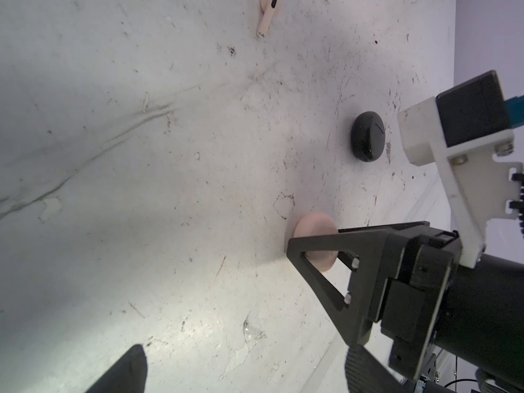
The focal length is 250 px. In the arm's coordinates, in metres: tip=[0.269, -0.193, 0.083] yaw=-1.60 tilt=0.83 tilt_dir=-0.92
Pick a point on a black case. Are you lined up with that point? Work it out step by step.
Black case: at (368, 135)
Spot straight below the gripper: (177, 311)
Error right in the picture ≈ 0.193 m
Error up in the picture ≈ 0.131 m
Picture right, in the arm's axes = (cos(yaw), sin(yaw)) = (cos(-1.60), sin(-1.60)) = (-0.029, -1.000)
Picture up, in the arm's axes = (-sin(yaw), cos(yaw)) = (1.000, -0.029)
Move = error right × picture right + error up × picture up = 0.193 × (-0.029, -1.000) + 0.131 × (1.000, -0.029) = (0.125, -0.197) m
Target = tip + move = (0.269, -0.193) + (0.125, -0.197) = (0.394, -0.390) m
Length of the move = √(0.125² + (-0.197)²) = 0.233 m
Lined up (within 0.02 m)? 0.233 ≥ 0.02, so no
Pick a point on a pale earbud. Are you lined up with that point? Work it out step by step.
Pale earbud: at (264, 19)
Spot straight below the gripper: (177, 311)
Error right in the picture ≈ 0.060 m
Error up in the picture ≈ 0.185 m
Picture right, in the arm's axes = (cos(yaw), sin(yaw)) = (cos(-1.60), sin(-1.60)) = (-0.029, -1.000)
Picture up, in the arm's axes = (-sin(yaw), cos(yaw)) = (1.000, -0.029)
Move = error right × picture right + error up × picture up = 0.060 × (-0.029, -1.000) + 0.185 × (1.000, -0.029) = (0.183, -0.065) m
Target = tip + move = (0.269, -0.193) + (0.183, -0.065) = (0.452, -0.258) m
Length of the move = √(0.183² + (-0.065)²) = 0.194 m
Lined up (within 0.02 m)? 0.194 ≥ 0.02, so no
